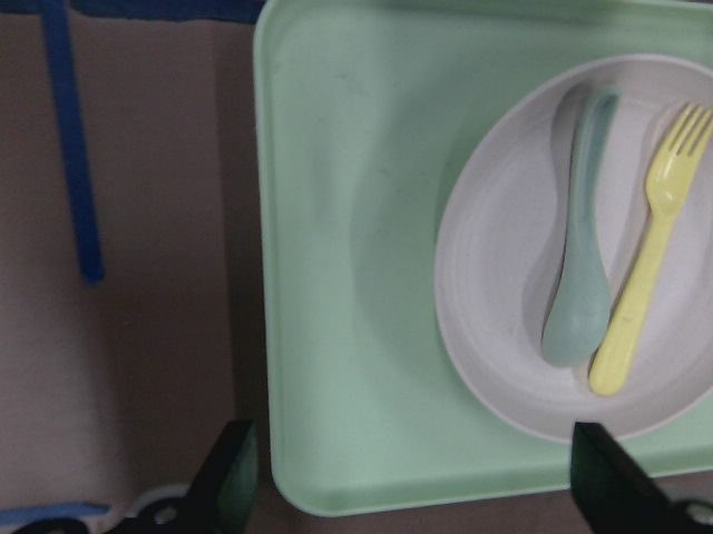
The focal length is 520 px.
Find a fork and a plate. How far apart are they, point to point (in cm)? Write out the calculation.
Fork: at (674, 164), depth: about 25.8 cm
Plate: at (501, 233), depth: about 25.3 cm
Gap in the image plane: about 9.4 cm
Depth gap = 25.8 - 25.3 = 0.5 cm
Distance = sqrt(gap in the image plane^2 + depth gap^2) = sqrt(9.4^2 + 0.5^2) = 9.4 cm
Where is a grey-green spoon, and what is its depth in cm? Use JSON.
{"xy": [577, 322], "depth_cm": 27.0}
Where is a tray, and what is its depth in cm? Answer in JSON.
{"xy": [380, 94], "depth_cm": 22.5}
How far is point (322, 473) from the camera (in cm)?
26.7
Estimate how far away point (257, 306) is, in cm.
24.0
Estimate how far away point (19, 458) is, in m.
0.23
